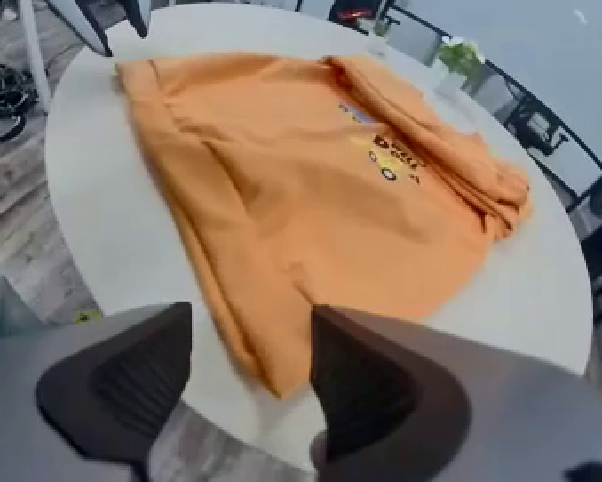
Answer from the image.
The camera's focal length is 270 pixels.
Q1. Going by depth from the camera, is the surface at (354, 45) the nearer one relative to the surface at (253, 251)? Write 1 for yes and 0 for no.
A1. 0

Q2. Relative to the surface at (118, 308), how far back does the surface at (297, 27) sit, in cm?
A2. 39.9 cm

Q3. Tell me the distance from the viewpoint to the surface at (343, 134). [cm]
A3. 29.6 cm

Q4. Next: the surface at (114, 116) or the surface at (318, 125), which is closer to the camera?
A4. The surface at (114, 116)

Q5. Distance between the surface at (118, 308) and the surface at (318, 125) please
[cm]
A5. 26.6 cm

